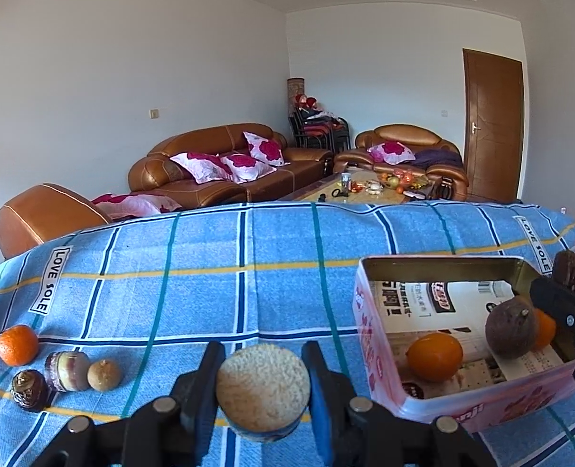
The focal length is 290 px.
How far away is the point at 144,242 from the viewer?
299 millimetres

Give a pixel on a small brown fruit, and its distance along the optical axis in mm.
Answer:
[105, 374], 161 mm

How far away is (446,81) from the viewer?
3198 mm

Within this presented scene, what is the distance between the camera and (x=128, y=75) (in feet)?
6.595

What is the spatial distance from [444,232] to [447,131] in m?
4.032

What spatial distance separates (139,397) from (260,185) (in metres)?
2.218

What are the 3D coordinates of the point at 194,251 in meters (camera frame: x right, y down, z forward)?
(-0.097, 0.018, 0.291)

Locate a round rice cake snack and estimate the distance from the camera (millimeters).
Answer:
(262,387), 86 millimeters

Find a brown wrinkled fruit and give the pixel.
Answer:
(510, 327)

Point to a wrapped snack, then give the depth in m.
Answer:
(66, 370), 0.150 m

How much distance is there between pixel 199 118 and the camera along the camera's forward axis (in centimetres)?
283.2

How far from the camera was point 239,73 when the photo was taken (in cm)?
321.9

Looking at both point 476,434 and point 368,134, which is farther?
point 368,134

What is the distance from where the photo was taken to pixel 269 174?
8.480ft

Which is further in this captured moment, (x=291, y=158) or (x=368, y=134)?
(x=368, y=134)

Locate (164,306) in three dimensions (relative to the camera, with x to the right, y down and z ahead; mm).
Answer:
(-115, 66, 249)

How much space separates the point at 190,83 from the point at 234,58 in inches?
33.31

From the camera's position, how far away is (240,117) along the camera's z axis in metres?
3.349

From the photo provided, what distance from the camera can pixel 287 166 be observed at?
2959mm

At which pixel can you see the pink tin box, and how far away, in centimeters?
[380, 355], 15.8 centimeters

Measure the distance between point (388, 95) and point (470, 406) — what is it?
170.33 inches

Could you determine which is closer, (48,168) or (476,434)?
(476,434)
